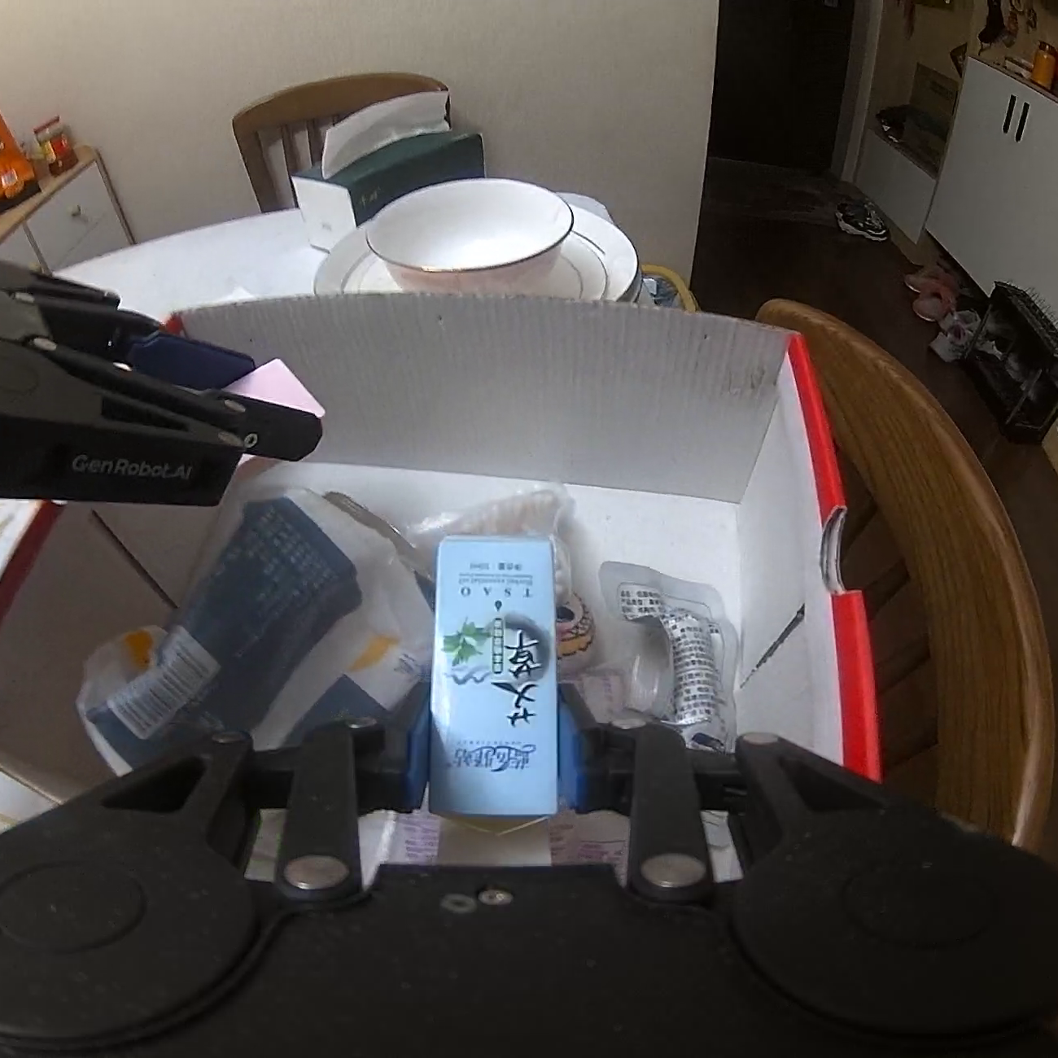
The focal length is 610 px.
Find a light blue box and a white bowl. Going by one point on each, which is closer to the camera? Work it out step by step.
Light blue box: at (494, 615), depth ≈ 13.6 cm
White bowl: at (458, 237), depth ≈ 33.4 cm
Comparison: 13.6 < 33.4
Answer: light blue box
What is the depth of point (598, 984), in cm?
4.3
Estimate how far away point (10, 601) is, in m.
0.167
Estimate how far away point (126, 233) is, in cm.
107.1
